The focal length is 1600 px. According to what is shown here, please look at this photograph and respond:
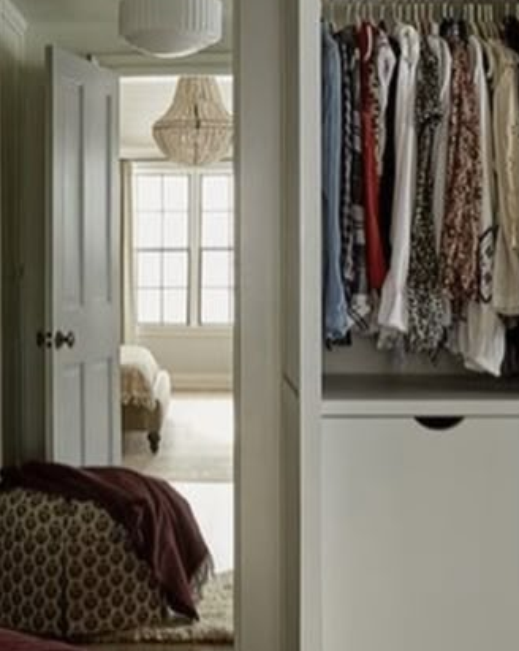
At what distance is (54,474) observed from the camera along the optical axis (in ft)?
13.5

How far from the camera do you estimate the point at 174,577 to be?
13.5ft

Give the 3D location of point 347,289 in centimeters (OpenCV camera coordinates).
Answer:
(18, -8, 340)

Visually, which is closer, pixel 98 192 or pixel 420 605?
pixel 420 605

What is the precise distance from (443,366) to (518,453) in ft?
2.16

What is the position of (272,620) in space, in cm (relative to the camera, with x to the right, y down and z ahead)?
(3, 75, 407)

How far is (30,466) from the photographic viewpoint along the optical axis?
414 centimetres

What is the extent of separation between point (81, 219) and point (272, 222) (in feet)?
1.67

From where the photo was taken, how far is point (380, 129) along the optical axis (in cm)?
339

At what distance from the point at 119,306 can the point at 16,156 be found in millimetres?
499

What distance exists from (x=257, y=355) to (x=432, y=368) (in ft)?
1.47

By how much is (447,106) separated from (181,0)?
40.7 inches

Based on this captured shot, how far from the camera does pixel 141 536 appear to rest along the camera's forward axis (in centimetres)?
409

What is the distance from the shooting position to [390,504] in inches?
130

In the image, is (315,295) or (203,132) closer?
(315,295)

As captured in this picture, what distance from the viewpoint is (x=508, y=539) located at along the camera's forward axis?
3305mm

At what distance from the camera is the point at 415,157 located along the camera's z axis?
338 cm

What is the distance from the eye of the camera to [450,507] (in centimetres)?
330

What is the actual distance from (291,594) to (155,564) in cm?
48

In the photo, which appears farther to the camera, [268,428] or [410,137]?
[268,428]

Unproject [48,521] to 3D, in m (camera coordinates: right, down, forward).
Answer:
(-0.54, 0.50, 4.08)
